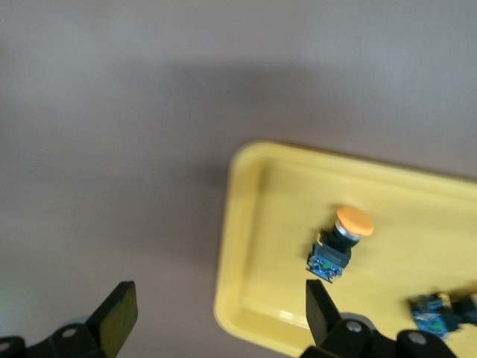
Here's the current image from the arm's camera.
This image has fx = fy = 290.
(1) How far does the TCP still need to travel forward to reach the level of the yellow button? Tell me briefly.
Solution: That'd be 5.0 inches.
(2) Horizontal and vertical move so the jaws point at the yellow tray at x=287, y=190? Tell me briefly.
Solution: Slide 2.5 inches right and 1.2 inches up.
(3) does the tool need to go right to center on the yellow button
Solution: Yep.
